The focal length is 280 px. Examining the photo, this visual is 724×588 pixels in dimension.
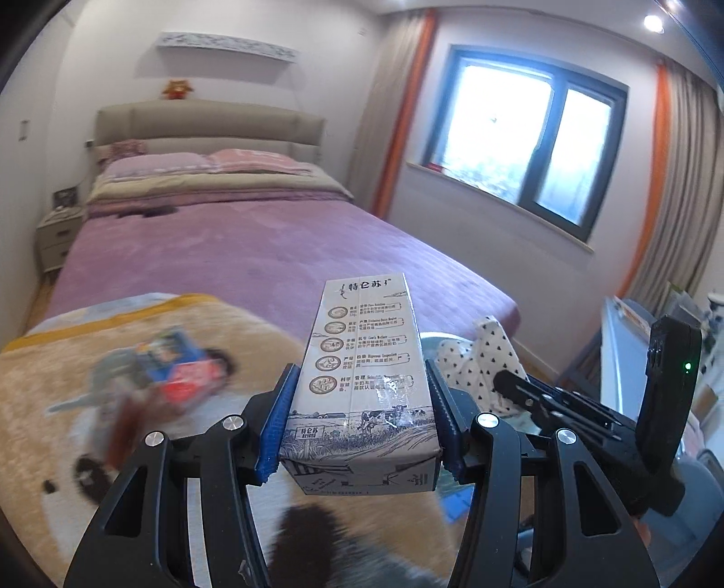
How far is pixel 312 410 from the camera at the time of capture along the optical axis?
9.1 centimetres

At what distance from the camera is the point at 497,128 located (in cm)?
163.5

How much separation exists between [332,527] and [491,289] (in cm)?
124.7

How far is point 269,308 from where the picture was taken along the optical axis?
67.2 centimetres

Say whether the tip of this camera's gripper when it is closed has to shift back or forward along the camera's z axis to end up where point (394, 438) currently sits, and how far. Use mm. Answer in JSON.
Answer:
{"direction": "back", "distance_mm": 52}

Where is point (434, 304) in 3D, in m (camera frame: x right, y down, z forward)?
(0.245, 0.016, 0.921)

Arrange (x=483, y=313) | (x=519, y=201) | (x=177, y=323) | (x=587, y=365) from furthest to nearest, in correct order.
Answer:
1. (x=519, y=201)
2. (x=587, y=365)
3. (x=483, y=313)
4. (x=177, y=323)

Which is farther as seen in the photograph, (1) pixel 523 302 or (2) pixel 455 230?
(2) pixel 455 230

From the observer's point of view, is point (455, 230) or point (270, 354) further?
point (455, 230)

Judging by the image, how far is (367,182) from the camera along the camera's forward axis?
2.372m

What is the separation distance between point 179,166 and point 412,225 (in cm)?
180.0

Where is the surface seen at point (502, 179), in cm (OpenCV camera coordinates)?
(102.6, -88.2, 172.3)

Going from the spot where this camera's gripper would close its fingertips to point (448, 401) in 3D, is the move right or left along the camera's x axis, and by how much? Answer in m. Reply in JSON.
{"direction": "right", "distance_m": 0.029}

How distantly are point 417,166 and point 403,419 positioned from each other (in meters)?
2.336

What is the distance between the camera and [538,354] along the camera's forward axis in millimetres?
1634

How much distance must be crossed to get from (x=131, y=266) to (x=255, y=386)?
2.464ft

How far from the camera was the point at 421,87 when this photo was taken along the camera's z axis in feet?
6.047

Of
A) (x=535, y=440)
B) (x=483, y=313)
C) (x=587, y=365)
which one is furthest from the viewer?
(x=587, y=365)

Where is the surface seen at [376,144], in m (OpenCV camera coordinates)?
(0.125, -1.375, 2.208)

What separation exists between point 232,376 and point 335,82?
268.5cm

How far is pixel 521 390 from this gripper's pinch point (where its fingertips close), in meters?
0.124

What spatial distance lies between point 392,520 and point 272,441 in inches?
7.09

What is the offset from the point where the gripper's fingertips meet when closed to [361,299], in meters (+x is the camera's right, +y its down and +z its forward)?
(0.000, -0.035, 0.018)

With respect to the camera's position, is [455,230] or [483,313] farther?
[455,230]

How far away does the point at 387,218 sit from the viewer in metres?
2.428

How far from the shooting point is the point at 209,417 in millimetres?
205

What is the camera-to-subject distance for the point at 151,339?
229mm
